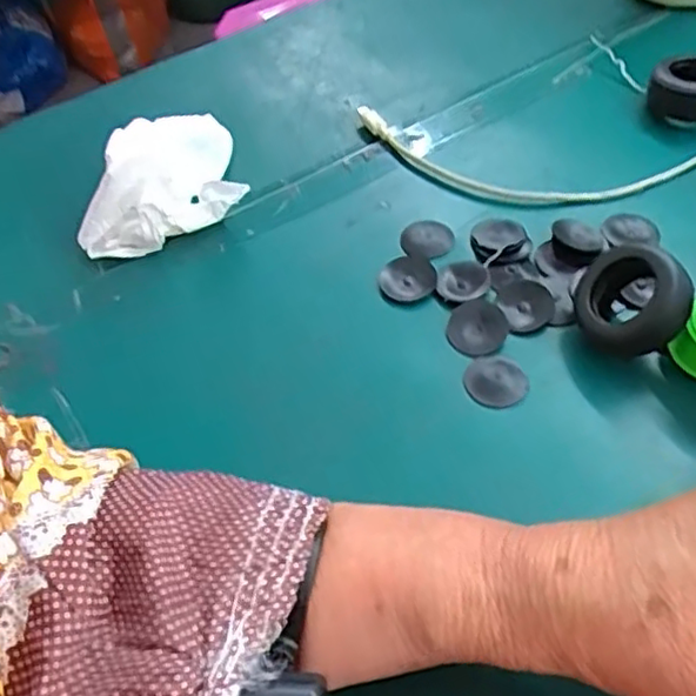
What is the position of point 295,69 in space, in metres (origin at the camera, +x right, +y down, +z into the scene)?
(-0.033, -0.177, 0.473)

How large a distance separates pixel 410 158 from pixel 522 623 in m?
0.28

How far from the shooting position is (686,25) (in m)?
0.53

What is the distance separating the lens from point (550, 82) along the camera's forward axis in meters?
0.47

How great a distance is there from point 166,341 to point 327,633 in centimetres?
18.9

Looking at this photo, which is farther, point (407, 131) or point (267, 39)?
point (267, 39)

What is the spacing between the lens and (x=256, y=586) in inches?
8.53

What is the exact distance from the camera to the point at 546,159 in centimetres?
42.4

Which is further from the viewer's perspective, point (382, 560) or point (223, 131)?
point (223, 131)

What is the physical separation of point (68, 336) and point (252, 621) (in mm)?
206

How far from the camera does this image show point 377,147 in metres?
0.44

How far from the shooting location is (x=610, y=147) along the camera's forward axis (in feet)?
1.50

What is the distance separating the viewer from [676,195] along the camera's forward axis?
409 mm

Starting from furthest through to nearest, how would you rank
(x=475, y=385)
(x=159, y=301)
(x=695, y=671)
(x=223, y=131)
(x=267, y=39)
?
1. (x=267, y=39)
2. (x=223, y=131)
3. (x=159, y=301)
4. (x=475, y=385)
5. (x=695, y=671)

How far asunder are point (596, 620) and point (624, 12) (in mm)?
474

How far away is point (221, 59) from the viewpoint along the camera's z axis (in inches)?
18.93

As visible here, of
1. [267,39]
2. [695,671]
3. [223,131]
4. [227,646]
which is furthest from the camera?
[267,39]

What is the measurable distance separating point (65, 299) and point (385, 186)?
0.599ft

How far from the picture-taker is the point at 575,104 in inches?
18.60

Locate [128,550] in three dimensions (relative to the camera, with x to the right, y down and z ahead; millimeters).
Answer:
(-66, 61, 222)

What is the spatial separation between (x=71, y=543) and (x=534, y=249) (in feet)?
0.87

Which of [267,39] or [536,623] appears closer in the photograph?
[536,623]

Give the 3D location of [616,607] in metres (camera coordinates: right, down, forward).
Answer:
(0.071, 0.068, 0.196)
